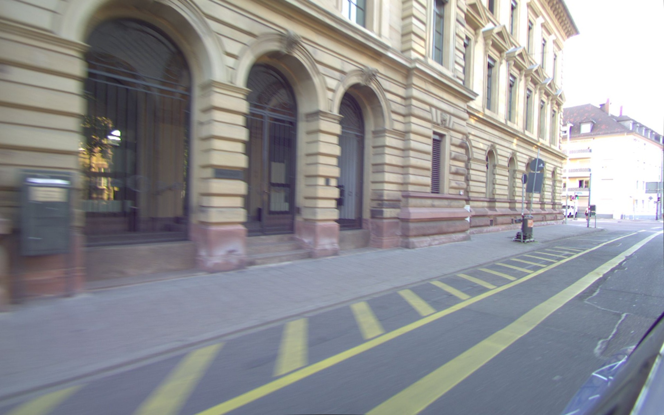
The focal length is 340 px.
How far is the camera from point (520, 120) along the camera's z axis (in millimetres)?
21558

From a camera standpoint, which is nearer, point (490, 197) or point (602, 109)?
point (490, 197)

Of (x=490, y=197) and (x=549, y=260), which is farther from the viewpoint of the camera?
(x=490, y=197)

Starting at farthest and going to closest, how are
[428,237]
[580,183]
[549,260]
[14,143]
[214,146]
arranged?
[580,183]
[428,237]
[549,260]
[214,146]
[14,143]

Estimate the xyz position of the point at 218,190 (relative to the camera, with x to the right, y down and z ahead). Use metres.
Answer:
(-2.11, -0.24, 6.68)

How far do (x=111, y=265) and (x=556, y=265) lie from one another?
397 inches

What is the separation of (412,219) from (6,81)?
9735mm

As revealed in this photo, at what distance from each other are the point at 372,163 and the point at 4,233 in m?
8.67

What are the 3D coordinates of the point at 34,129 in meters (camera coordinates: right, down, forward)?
(-4.07, -0.99, 4.76)

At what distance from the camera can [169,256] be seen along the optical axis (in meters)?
6.49

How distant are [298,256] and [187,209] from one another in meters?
2.72

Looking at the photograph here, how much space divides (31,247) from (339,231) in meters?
6.45

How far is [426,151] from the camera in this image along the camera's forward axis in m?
11.8

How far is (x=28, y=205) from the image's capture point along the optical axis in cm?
443

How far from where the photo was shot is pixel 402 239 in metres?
11.0

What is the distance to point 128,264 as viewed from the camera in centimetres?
601

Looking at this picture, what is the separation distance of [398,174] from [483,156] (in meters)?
8.52

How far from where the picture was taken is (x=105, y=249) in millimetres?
5792

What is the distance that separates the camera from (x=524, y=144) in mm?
21867

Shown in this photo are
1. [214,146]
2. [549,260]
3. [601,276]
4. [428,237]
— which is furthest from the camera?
[428,237]

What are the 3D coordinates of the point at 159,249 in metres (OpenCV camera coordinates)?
(-3.11, 0.83, 6.37)

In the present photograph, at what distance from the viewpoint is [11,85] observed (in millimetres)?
4573

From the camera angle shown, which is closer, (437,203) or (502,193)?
(437,203)
